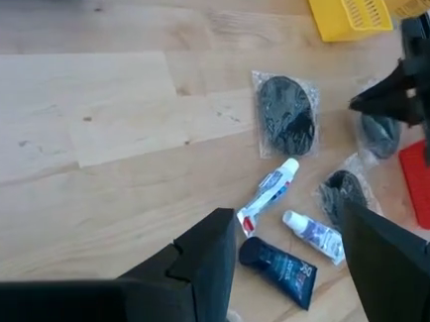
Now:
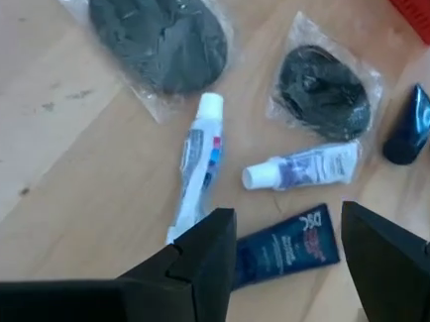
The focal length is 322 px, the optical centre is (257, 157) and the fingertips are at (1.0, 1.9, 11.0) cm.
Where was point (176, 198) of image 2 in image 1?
[252, 196]
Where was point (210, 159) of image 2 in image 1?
[279, 190]
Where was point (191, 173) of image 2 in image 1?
[266, 190]
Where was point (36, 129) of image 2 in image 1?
[208, 119]
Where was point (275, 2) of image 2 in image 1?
[343, 141]
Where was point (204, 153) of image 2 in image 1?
[277, 185]
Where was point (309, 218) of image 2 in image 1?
[305, 266]
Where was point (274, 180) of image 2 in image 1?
[301, 228]
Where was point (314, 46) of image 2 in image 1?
[355, 176]
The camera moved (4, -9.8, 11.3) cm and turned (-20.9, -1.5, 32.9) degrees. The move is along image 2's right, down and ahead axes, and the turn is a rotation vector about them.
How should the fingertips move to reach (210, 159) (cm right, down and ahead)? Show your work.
In image 1: (279, 190)
Lens distortion: small
With the camera's turn undone = (279, 190) rotated by (20.9, 1.5, -32.9) degrees = (269, 56)
Disparity in y = 56 - 159 = -103 px
Pixels from centre = 56 - 157 = -101 px
Depth = (focal length · move down - pixels from centre · move ahead) / disparity = (322 · (-9.8) - (-101) · 11.3) / (-103) = (-3155.6 - (-1141.3)) / (-103) = -2014.3 / (-103) = 19.6 cm
Right of the camera = (x - centre x) · depth / focal length = (210 - 257) · 19.6 / 322 = -2.9 cm
Down from the camera = (y - centre y) · depth / focal length = (159 - 157) · 19.6 / 322 = 0.1 cm
From the fingertips = (right, down, depth) - fingertips = (-2.9, 0.1, 19.6) - (1.0, 1.9, 11.0) = (-3.9, -1.8, 8.6) cm
If I closed now, would that point be between the fingertips? no
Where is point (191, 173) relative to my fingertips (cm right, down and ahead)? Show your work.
In image 1: (266, 190)
Lens distortion: small
With the camera's turn undone = (266, 190) rotated by (20.9, 1.5, -32.9) degrees = (258, 64)
Disparity in y = 64 - 173 = -109 px
Pixels from centre = 64 - 157 = -93 px
Depth = (focal length · move down - pixels from centre · move ahead) / disparity = (322 · (-9.8) - (-93) · 11.3) / (-109) = (-3155.6 - (-1050.9)) / (-109) = -2104.7 / (-109) = 19.3 cm
Right of the camera = (x - centre x) · depth / focal length = (191 - 257) · 19.3 / 322 = -4.0 cm
Down from the camera = (y - centre y) · depth / focal length = (173 - 157) · 19.3 / 322 = 1.0 cm
From the fingertips = (right, down, depth) - fingertips = (-4.0, 1.0, 19.3) - (1.0, 1.9, 11.0) = (-5.0, -0.9, 8.3) cm
If I closed now, would that point be between the fingertips? no
